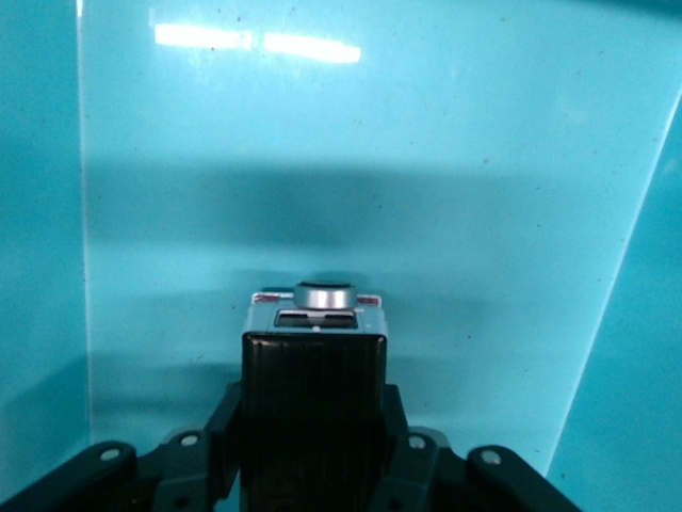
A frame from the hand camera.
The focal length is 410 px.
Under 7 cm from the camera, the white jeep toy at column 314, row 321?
no
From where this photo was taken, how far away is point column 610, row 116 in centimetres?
That's 15.8 cm.
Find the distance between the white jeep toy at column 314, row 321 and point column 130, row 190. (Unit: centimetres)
~8.1 cm
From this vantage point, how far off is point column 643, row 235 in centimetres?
It's roughly 17.0 cm from the lens.
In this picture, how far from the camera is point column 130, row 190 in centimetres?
Estimated at 14.6 cm.
